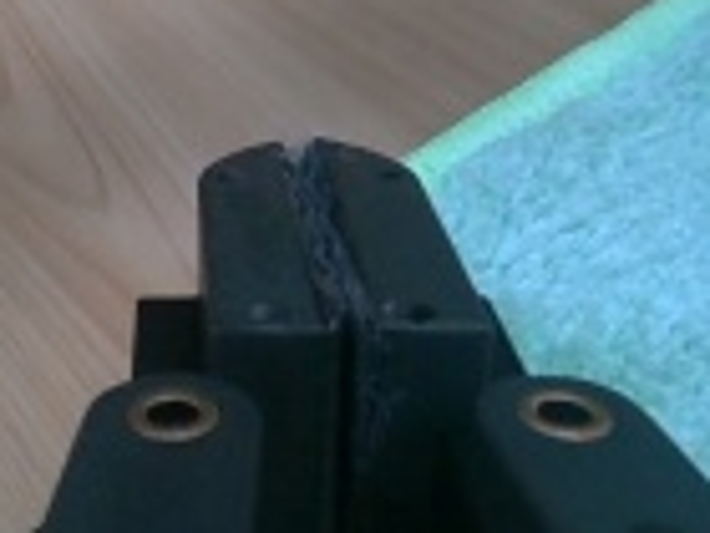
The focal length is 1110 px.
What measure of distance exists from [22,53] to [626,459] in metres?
0.20

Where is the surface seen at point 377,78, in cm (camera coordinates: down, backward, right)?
(-3.8, -22.5, 0.4)

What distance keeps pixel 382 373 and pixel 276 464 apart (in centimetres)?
1.0

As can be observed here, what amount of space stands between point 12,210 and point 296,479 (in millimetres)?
140

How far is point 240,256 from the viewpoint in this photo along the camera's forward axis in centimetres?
8.7

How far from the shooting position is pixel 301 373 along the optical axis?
0.08 meters

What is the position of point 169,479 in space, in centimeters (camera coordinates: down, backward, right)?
(1.3, -6.6, -1.1)

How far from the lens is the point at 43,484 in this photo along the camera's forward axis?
0.554ft

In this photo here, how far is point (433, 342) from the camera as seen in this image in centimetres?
7.8

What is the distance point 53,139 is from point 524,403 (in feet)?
0.53

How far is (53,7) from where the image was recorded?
0.798 ft

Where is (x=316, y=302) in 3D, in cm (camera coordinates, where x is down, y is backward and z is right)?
(0.3, -8.3, -0.3)

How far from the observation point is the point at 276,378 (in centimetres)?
7.9

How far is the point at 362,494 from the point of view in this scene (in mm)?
82

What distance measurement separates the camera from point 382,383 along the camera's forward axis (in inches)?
3.10

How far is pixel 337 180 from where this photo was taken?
101 millimetres
